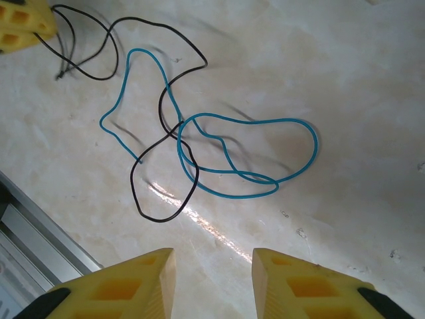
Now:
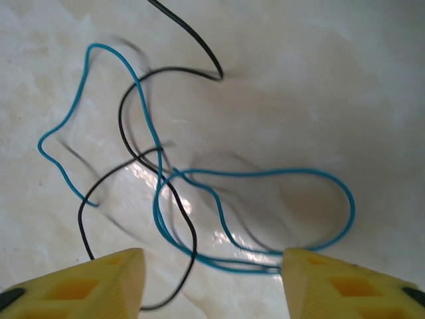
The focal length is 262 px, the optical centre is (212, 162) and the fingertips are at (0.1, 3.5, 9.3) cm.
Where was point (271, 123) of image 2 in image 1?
[259, 90]
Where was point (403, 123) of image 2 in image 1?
[347, 83]
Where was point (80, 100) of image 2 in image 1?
[128, 84]
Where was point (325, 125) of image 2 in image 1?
[295, 89]
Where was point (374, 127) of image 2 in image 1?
[329, 88]
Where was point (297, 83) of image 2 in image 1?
[275, 63]
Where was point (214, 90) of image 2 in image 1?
[221, 72]
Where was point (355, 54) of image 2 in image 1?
[312, 41]
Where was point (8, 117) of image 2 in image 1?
[77, 98]
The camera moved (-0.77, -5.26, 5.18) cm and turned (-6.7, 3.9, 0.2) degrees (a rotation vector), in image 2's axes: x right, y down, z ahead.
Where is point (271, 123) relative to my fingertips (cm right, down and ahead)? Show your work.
In image 1: (259, 90)
Lens distortion: small
Corrected for the turn = (259, 90) rotated by (6.7, -3.9, -0.2) degrees = (242, 57)
Parallax in y = 57 - 123 = -66 px
Pixels from centre = 57 - 162 = -105 px
Depth = (focal length × move down - pixels from centre × move ahead) / parallax = (262 × (-5.26) - (-105) × 5.18) / (-66) = (-1378.12 - (-543.9)) / (-66) = -834.22 / (-66) = 12.6 cm
Right of the camera = (x - centre x) × depth / focal length = (271 - 212) × 12.6 / 262 = 2.8 cm
Down from the camera = (y - centre y) × depth / focal length = (123 - 162) × 12.6 / 262 = -1.9 cm
From the fingertips = (right, down, depth) - fingertips = (2.8, -1.9, 12.6) - (0.1, 3.5, 9.3) = (2.7, -5.4, 3.3) cm
Between the fingers? no
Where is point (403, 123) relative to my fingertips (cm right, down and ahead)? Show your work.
In image 1: (347, 83)
Lens distortion: small
Corrected for the turn = (347, 83) rotated by (6.7, -3.9, -0.2) degrees = (330, 51)
Parallax in x = 330 - 403 = -73 px
Pixels from centre = 330 - 212 = 118 px
Depth = (focal length × move right - pixels from centre × move ahead) / parallax = (262 × (-0.77) - 118 × 5.18) / (-73) = (-201.74 - 611.24) / (-73) = -812.98 / (-73) = 11.1 cm
Right of the camera = (x - centre x) × depth / focal length = (403 - 212) × 11.1 / 262 = 8.1 cm
Down from the camera = (y - centre y) × depth / focal length = (123 - 162) × 11.1 / 262 = -1.7 cm
From the fingertips = (right, down, depth) - fingertips = (8.1, -1.7, 11.1) - (0.1, 3.5, 9.3) = (8.0, -5.2, 1.8) cm
Between the fingers? no
